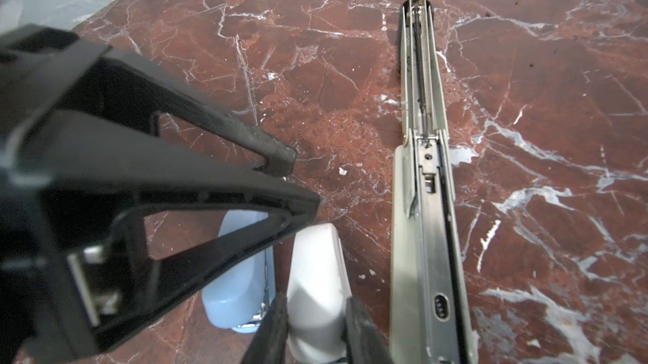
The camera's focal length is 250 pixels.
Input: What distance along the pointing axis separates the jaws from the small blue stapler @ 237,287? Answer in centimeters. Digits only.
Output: 1.5
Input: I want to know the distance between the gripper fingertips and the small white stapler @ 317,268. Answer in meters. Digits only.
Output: 0.014
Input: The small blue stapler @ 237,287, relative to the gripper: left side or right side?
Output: left
